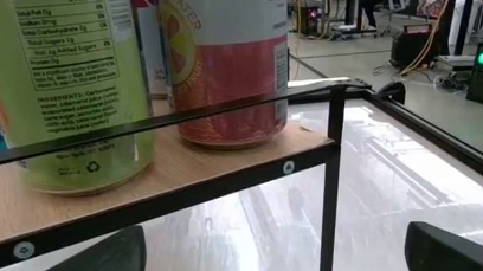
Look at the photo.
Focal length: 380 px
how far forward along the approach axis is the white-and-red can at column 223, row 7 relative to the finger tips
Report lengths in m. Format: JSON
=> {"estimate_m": 0.093}
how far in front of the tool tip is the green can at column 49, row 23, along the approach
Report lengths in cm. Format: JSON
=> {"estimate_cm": 5.5}
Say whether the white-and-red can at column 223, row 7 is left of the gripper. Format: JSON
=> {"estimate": true}
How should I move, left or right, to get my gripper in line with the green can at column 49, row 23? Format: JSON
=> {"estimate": "left"}
